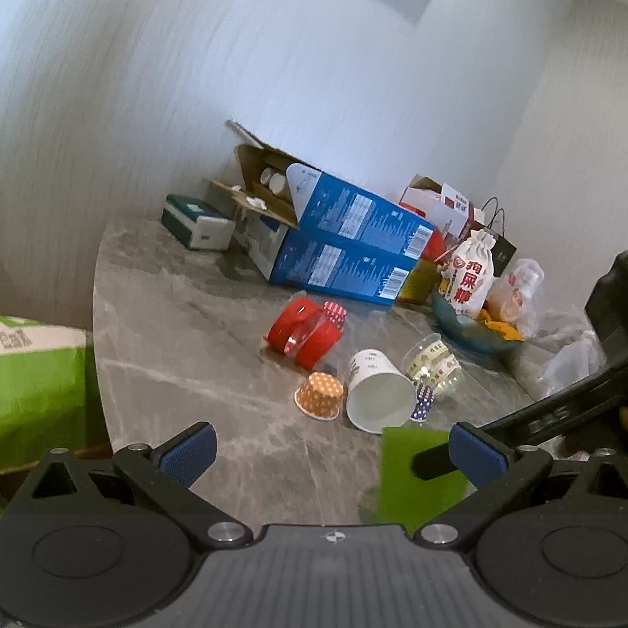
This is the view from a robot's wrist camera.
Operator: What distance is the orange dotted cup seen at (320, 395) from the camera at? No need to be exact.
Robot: about 34 centimeters
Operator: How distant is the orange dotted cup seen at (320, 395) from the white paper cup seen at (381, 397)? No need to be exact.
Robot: about 6 centimeters
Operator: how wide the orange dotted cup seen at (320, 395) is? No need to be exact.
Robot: about 4 centimeters
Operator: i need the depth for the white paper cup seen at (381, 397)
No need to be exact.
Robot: about 35 centimeters
